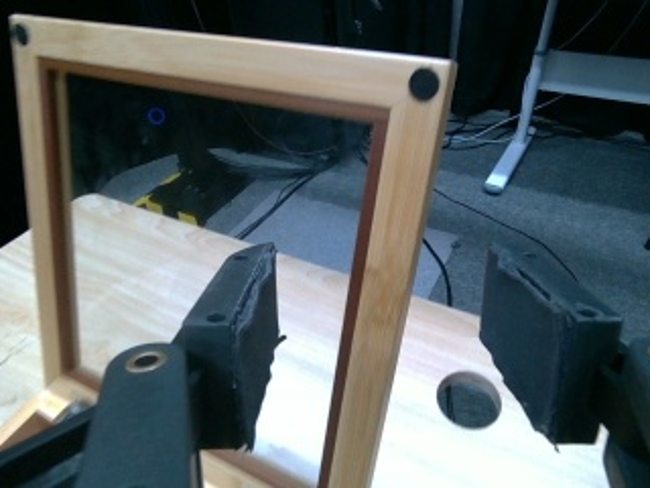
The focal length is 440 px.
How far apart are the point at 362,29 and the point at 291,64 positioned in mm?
1542

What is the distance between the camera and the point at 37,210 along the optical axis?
260 mm

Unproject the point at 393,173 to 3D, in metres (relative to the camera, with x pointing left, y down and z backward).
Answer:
(-0.025, -0.026, -0.161)

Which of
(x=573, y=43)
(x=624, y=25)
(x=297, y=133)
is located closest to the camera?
(x=297, y=133)

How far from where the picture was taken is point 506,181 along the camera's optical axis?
163.0 centimetres

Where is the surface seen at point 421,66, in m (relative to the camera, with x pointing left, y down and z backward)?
(-0.033, -0.060, -0.147)

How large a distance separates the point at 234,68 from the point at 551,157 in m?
1.844

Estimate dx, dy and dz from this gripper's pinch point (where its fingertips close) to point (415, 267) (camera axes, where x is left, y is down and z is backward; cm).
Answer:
(-2.1, 0.3, -5.9)

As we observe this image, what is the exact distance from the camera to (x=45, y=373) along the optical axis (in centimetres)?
29.8

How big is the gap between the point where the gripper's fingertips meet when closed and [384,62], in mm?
80

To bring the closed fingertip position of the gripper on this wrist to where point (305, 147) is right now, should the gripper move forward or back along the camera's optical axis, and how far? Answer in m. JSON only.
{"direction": "forward", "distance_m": 0.070}

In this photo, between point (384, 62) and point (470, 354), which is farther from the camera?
point (470, 354)

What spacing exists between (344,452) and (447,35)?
1.961m

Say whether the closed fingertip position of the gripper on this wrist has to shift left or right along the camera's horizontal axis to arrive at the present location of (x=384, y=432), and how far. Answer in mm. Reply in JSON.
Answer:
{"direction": "right", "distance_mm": 32}

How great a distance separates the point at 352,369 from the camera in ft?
0.617

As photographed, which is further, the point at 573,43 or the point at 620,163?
the point at 620,163

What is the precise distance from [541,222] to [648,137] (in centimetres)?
75.9

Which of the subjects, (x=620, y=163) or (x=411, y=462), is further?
(x=620, y=163)

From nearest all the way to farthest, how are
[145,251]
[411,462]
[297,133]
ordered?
[297,133]
[145,251]
[411,462]

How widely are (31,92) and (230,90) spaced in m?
0.125

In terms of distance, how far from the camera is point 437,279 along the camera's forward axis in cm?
130.6

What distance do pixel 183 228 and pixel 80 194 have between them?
0.072 m

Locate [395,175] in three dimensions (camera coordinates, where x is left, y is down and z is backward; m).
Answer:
(-0.026, -0.025, -0.161)

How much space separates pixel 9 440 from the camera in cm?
28.0

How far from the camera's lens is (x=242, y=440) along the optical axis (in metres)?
0.073

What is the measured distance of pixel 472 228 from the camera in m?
1.465

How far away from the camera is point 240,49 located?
0.576 feet
